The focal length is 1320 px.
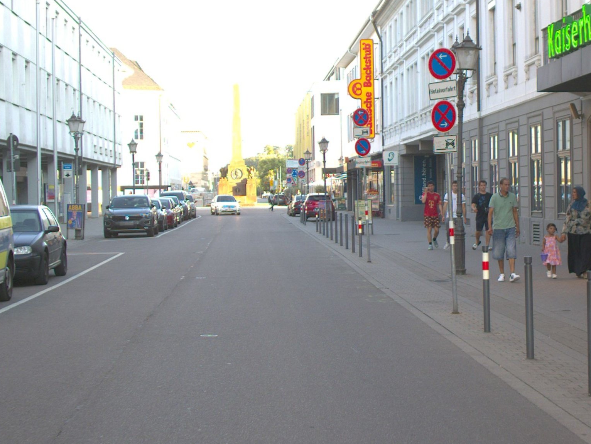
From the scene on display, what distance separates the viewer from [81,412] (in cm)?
936

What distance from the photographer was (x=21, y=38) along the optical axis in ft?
177

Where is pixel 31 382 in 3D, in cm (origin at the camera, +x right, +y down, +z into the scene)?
(-221, 134, 1113)

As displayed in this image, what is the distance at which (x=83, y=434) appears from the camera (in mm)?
8613

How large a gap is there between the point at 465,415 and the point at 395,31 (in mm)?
65382

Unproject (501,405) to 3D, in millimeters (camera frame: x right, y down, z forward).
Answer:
(1516, 1340, 9713)

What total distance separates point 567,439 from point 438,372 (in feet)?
10.5

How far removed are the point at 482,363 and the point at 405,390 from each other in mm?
1914

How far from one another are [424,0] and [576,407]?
53.0 m

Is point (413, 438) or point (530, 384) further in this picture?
point (530, 384)

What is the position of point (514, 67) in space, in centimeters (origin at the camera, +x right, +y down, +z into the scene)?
(644, -453, 3883)

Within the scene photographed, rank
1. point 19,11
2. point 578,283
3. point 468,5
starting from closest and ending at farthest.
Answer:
point 578,283 < point 468,5 < point 19,11

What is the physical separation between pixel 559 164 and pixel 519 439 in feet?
83.8

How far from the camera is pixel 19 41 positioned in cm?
5340

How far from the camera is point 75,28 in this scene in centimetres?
6993

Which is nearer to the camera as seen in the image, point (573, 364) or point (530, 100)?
point (573, 364)

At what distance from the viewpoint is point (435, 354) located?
12.7 meters

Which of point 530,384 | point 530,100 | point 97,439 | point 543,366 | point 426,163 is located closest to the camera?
point 97,439

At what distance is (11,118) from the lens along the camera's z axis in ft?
168

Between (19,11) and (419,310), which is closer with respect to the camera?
(419,310)

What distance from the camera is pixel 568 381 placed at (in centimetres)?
1101

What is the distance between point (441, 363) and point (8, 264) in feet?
28.7

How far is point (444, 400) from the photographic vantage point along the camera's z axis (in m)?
9.97
